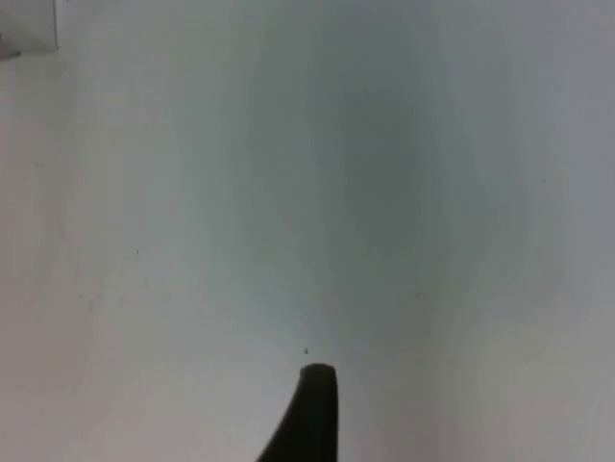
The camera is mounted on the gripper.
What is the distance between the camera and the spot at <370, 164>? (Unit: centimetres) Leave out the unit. 29.6
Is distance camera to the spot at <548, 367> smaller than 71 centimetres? Yes
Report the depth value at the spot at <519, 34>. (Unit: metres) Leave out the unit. 0.296
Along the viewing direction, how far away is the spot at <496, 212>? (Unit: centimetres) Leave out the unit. 29.4
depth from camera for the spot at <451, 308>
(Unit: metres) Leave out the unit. 0.293
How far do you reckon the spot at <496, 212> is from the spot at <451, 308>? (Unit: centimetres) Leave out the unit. 5.3
